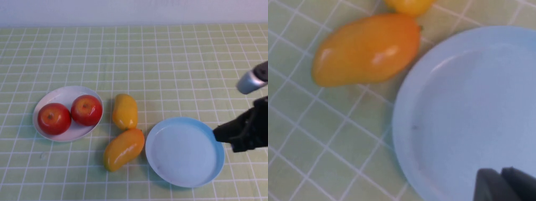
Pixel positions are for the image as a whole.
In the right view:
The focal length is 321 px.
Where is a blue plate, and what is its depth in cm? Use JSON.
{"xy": [421, 159], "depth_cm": 31.9}
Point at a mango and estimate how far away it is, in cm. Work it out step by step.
Location: (366, 49)
Edges: (315, 53), (419, 44)
Apparent span = √((419 - 315)² + (53 - 44)²) = 104 px
Physical span ≈ 10.9 cm
Distance from the camera = focal length · physical span / apparent span = 321 · 10.9 / 104 = 33.6 cm
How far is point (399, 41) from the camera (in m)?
0.320
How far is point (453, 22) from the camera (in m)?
0.350
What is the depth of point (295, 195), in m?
0.365
